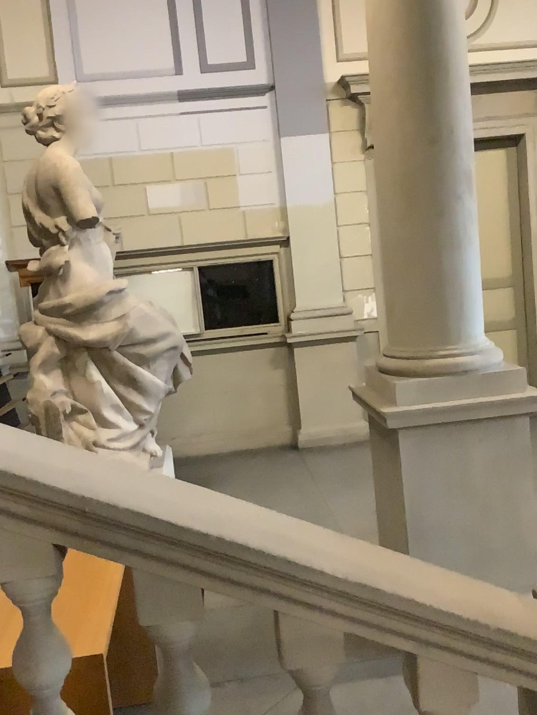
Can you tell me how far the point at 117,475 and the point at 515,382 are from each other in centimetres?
299

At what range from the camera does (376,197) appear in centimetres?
402

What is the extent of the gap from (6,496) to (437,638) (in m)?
0.89

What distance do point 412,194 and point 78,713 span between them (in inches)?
115

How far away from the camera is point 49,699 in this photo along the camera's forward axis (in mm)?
1509

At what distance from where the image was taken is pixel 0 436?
1.51 metres

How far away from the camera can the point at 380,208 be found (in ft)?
13.2

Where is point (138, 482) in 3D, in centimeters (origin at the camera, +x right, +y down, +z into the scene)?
(-26, 25, 153)

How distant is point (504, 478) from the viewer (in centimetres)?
410

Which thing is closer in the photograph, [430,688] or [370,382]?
[430,688]

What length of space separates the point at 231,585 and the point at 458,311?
286cm

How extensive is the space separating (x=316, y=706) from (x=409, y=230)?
2.86 metres

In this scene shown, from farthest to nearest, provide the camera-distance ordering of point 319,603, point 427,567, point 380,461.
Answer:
point 380,461, point 427,567, point 319,603

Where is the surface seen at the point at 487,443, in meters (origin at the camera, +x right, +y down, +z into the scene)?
(1.17, 0.46, 4.05)

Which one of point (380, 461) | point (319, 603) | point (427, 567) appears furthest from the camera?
point (380, 461)

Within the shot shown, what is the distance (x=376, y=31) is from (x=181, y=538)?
327 centimetres

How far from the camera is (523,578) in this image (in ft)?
13.7

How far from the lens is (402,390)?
3.96 m

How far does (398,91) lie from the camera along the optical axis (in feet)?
12.8

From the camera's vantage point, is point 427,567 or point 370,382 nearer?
point 427,567

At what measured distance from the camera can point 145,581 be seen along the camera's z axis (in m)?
1.49

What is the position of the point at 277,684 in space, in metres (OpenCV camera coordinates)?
(0.05, 1.65, 3.84)
